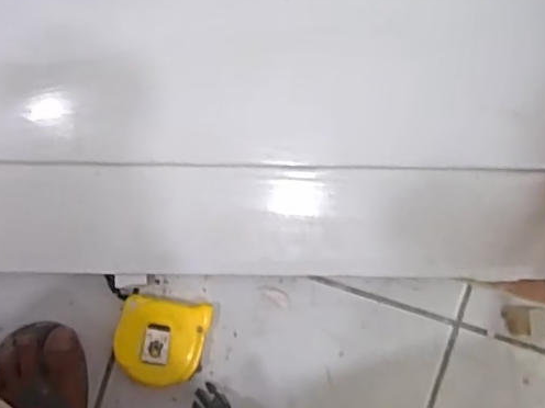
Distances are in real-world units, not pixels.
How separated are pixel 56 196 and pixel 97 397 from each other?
192mm

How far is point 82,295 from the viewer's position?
61.0 cm

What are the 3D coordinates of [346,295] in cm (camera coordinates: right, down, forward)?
(6.6, 8.3, 64.1)

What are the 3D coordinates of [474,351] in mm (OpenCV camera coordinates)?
(186, 136, 665)

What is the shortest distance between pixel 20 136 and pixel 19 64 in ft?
0.21

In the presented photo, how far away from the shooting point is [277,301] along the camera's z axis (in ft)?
2.08

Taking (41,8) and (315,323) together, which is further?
(315,323)

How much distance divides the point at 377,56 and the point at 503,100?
0.383 feet

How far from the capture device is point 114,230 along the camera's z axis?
1.900 feet

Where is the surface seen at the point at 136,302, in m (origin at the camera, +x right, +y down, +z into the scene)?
(-0.120, 0.085, 0.590)

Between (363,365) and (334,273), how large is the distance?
0.337ft

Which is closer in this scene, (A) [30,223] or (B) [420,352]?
(A) [30,223]

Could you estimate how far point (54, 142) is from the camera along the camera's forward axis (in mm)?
565

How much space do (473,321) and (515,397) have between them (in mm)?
83

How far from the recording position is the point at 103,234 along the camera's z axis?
577 mm

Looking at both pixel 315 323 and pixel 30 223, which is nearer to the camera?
pixel 30 223

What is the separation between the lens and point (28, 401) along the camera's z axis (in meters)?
0.58

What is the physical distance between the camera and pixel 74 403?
1.972 feet

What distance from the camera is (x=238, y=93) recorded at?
57.8 cm

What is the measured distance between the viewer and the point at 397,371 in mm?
659

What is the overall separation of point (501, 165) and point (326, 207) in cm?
15.6
